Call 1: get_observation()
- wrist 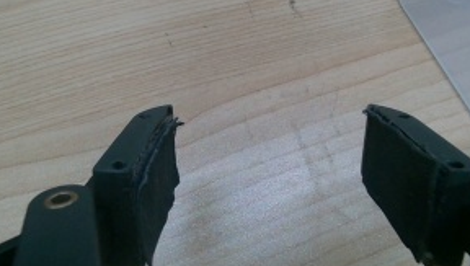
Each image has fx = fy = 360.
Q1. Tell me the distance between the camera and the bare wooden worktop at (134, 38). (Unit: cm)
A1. 17.0 centimetres.

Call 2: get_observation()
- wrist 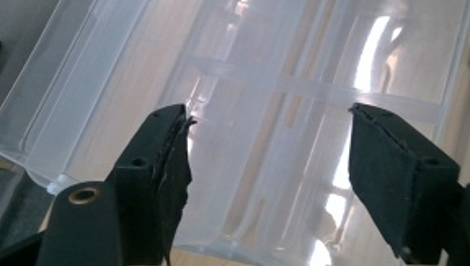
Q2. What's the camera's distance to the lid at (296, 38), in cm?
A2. 37.5 centimetres.

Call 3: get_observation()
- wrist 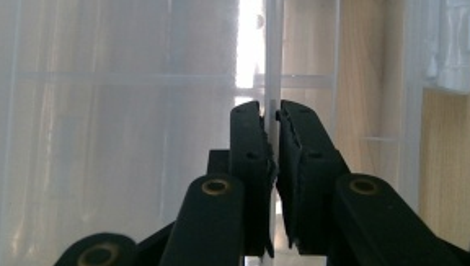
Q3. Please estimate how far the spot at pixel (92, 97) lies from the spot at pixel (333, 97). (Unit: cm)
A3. 16.9 centimetres.

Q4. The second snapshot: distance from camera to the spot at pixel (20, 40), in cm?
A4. 155.6 centimetres.

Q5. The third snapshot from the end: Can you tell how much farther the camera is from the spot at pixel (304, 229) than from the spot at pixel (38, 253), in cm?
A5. 7.9 centimetres.

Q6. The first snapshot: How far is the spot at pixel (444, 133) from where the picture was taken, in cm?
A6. 14.5 centimetres.

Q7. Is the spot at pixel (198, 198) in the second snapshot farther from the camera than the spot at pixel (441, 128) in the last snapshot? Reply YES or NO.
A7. YES.

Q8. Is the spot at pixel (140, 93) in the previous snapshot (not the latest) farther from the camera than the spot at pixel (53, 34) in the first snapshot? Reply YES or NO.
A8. YES.

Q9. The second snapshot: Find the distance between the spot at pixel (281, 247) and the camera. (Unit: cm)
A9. 32.0 centimetres.

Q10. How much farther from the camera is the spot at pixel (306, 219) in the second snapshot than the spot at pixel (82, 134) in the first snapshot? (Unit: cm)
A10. 16.7 centimetres.

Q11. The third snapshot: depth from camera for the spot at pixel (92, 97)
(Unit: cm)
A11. 22.4 centimetres.

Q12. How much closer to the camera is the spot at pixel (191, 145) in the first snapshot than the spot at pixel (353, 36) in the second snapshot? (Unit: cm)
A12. 20.2 centimetres.

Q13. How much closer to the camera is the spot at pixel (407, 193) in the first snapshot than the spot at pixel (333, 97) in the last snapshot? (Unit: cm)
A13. 18.0 centimetres.

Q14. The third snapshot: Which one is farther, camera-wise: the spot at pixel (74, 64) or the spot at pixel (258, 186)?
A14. The spot at pixel (74, 64).

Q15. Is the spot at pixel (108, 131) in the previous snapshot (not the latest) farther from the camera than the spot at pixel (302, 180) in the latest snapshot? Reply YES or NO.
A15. YES.

